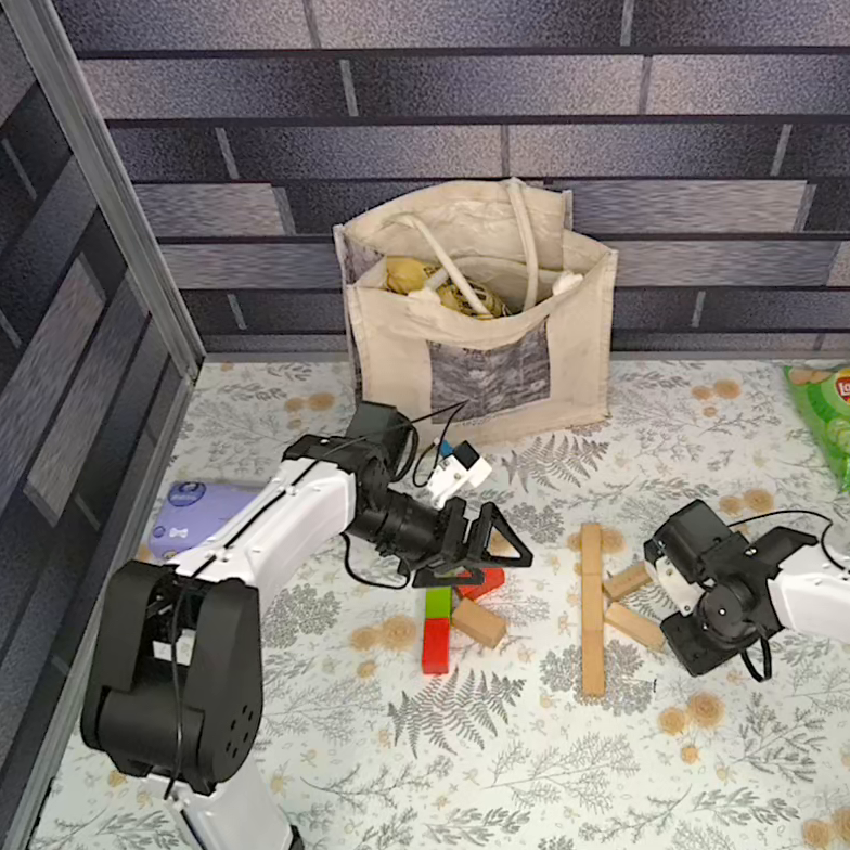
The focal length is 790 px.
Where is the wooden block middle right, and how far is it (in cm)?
(594, 643), 93.0 cm
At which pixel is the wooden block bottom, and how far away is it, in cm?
(591, 602), 96.6 cm
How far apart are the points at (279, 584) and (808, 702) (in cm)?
62.4
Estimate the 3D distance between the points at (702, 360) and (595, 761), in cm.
64.3
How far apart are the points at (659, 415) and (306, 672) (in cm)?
60.1
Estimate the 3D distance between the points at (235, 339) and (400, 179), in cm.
41.7
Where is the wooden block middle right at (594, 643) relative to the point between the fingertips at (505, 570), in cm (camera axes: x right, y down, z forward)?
10.3, 10.1, 8.4
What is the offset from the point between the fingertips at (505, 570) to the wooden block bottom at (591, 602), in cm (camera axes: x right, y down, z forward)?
10.2, 6.0, 12.0
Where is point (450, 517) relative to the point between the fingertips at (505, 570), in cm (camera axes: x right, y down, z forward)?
-5.3, -6.5, -6.9
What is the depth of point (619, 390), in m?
1.196
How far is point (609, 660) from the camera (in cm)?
92.6
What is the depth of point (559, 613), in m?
0.963
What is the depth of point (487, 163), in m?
1.022
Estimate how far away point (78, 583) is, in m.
0.984
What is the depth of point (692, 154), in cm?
102.0
